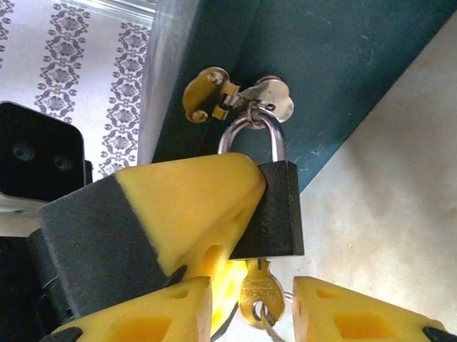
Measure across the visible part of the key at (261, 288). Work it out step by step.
Real size ≈ 1.9 cm
Edges: (261, 258), (261, 328)
Size in pixels = 328 - 258 = 70 px
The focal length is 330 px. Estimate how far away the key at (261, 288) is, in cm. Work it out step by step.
Depth = focal length × real size / size in pixels = 330 × 1.9 / 70 = 9.0 cm
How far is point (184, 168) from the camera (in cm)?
9.5
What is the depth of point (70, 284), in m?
0.084
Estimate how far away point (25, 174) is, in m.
0.137
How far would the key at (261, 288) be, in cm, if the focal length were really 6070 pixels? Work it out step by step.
Depth = focal length × real size / size in pixels = 6070 × 1.9 / 70 = 164.8 cm
